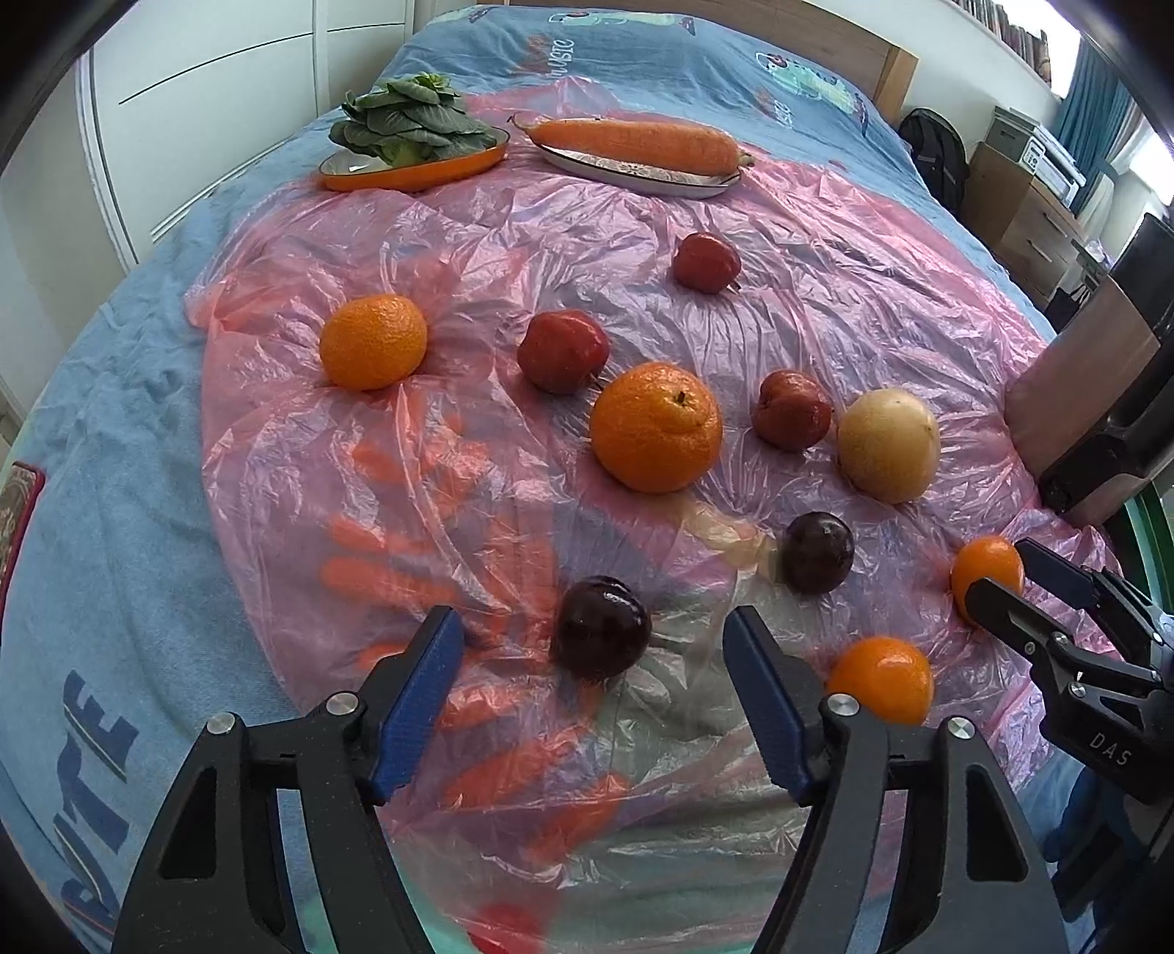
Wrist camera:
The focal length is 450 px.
(1) For a vector drawn from the round dark purple plum to the small round orange mandarin at x=881, y=679 in image coordinates, does its horizontal component point left or right?
Solution: right
(2) If the round dark purple plum were pushed straight away from the small round orange mandarin at x=881, y=679, which way would it move from the camera's view, right or left?
Solution: left
